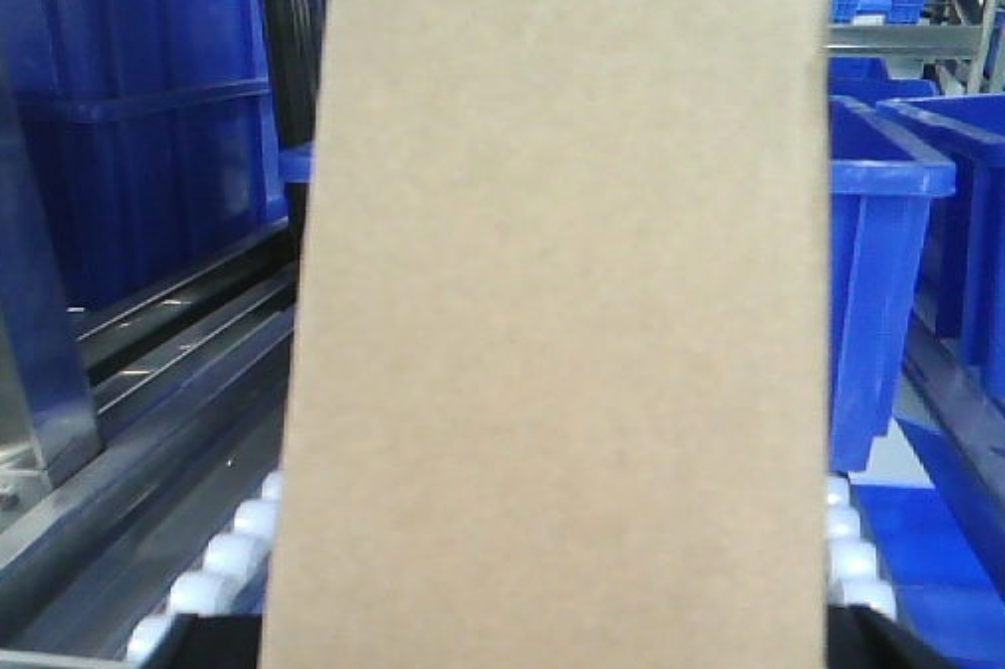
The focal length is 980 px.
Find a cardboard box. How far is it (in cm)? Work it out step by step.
Position in the image: (553, 459)
Opposite edges: (287, 437), (825, 440)
Span in the image = sqrt((825 - 287)**2 + (440 - 437)**2) = 538 px
Actual span ~ 4.7 cm
Depth = focal length * actual span / span in the image = 980 * 4.7 / 538 = 8.6 cm
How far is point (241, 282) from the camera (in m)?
0.905
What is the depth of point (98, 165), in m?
0.790
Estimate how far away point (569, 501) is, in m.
0.086
